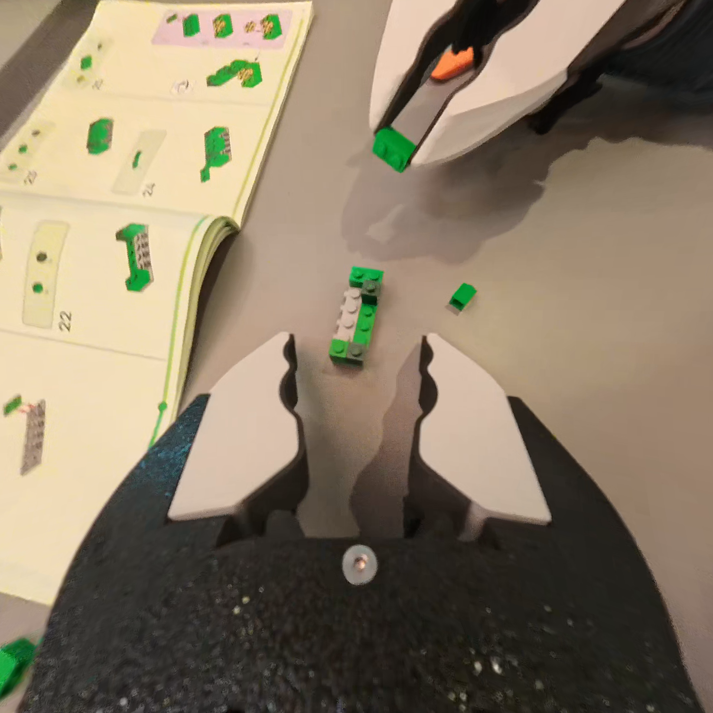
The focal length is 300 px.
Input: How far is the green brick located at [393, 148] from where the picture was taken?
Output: Close to 5 inches.
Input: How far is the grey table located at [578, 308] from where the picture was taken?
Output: Close to 6 inches.
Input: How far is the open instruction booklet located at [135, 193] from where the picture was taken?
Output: Close to 7 inches.
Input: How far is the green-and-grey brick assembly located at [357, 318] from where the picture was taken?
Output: Close to 6 inches.
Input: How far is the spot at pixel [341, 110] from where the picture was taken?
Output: Close to 8 inches.
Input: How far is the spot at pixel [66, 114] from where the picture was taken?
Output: Close to 8 inches.
